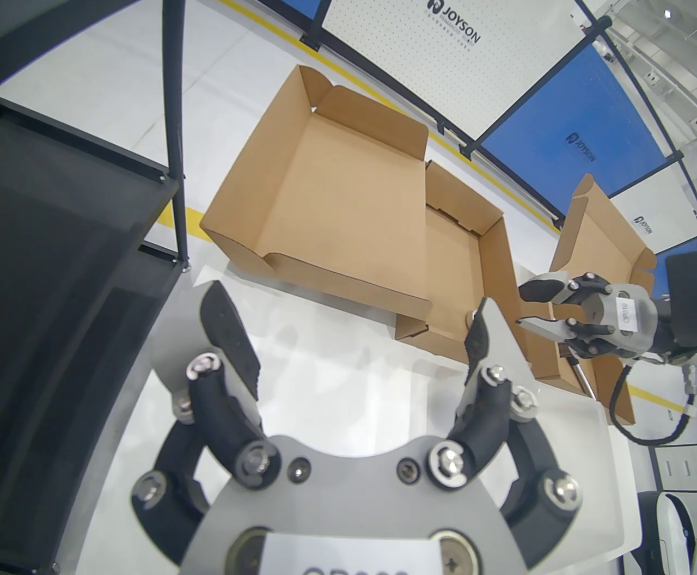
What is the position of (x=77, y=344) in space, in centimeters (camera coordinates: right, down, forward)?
(-39.8, 8.2, 35.1)

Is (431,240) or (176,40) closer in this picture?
(176,40)

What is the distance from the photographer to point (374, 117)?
1.336 feet

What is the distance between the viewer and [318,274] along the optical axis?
0.248 m

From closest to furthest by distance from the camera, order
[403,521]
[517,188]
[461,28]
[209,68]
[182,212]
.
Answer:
[403,521] → [182,212] → [209,68] → [461,28] → [517,188]

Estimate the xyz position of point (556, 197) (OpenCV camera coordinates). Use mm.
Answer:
(2068, -921, 2556)

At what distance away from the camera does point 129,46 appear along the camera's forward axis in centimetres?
104.4

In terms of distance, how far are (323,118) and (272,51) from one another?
5.361 feet

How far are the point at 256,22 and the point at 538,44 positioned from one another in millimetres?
1804

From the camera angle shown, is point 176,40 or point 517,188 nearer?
point 176,40

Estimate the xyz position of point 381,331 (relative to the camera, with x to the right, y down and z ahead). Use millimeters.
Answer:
(40, 58, 355)

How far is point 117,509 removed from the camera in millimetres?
177

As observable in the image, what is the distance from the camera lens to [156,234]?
2.772 ft

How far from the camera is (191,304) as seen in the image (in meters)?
0.089

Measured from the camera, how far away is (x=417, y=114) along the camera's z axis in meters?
2.043

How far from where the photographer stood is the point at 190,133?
3.394 feet

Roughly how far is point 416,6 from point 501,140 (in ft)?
3.975

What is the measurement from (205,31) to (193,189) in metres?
1.071

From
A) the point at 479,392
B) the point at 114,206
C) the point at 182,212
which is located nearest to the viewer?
the point at 479,392

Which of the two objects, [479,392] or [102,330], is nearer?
[479,392]

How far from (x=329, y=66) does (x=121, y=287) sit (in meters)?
1.911

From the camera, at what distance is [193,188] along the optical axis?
956 mm

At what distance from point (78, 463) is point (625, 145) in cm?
353.4
